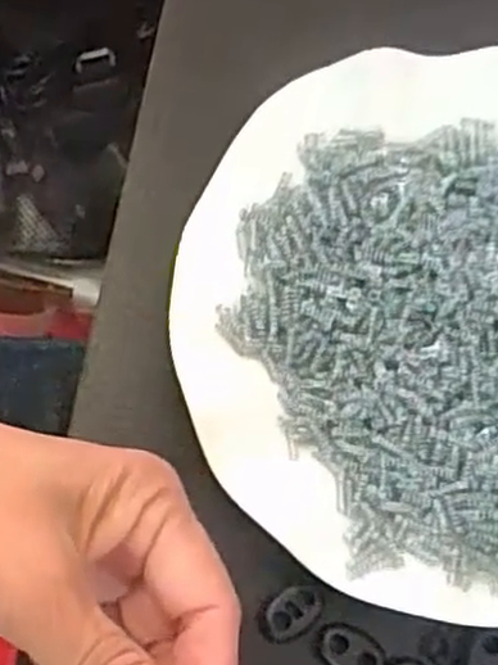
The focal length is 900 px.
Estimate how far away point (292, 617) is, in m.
0.280
